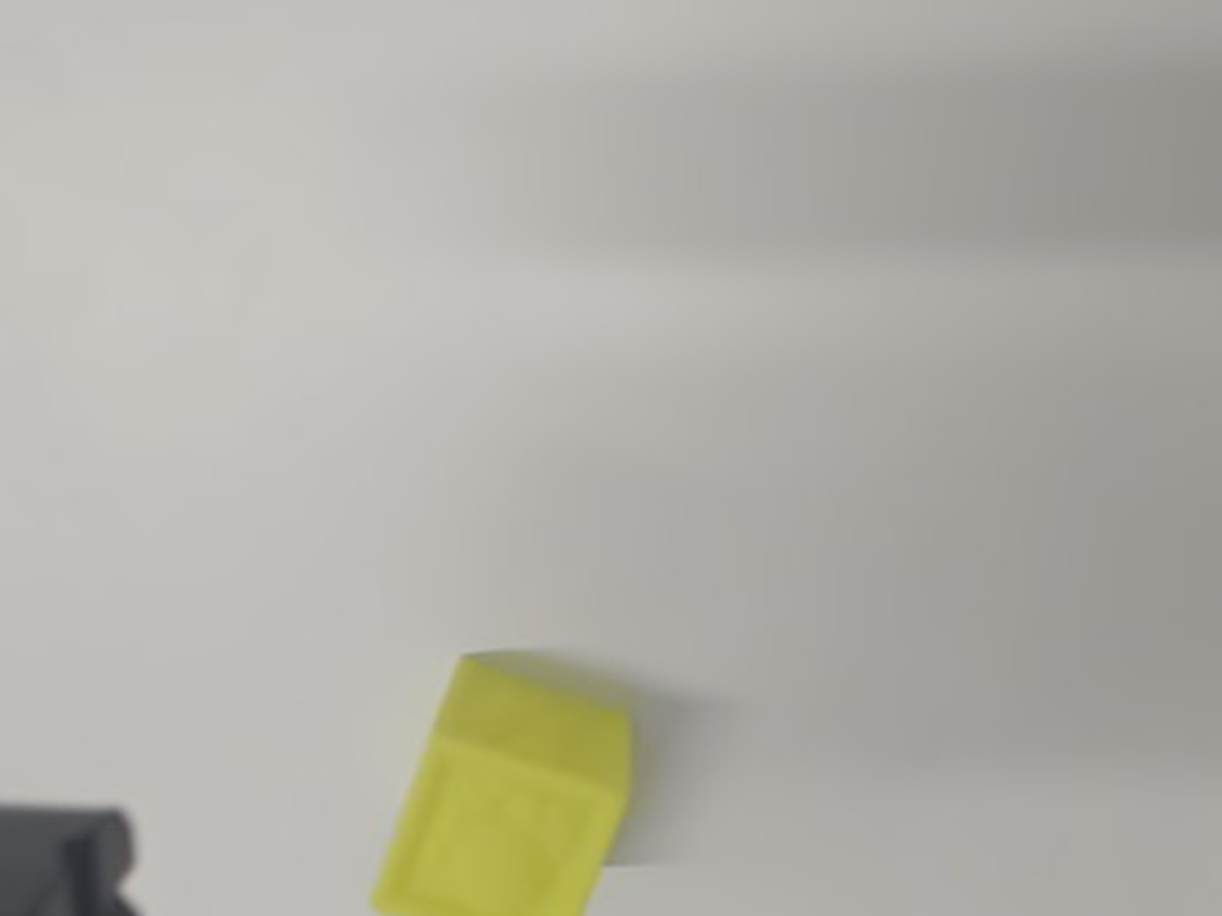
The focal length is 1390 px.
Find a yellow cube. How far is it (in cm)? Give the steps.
Location: (514, 812)
Endpoints: (417, 780), (609, 850)
Size in the image = √((609 - 417)² + (850 - 780)²) = 204 px
True size ≈ 5.3 cm
Distance from the camera = focal length × true size / size in the image = 1390 × 5.3 / 204 = 36.1 cm
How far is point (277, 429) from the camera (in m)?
0.39
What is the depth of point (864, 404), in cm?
39.3
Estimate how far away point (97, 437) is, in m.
0.39
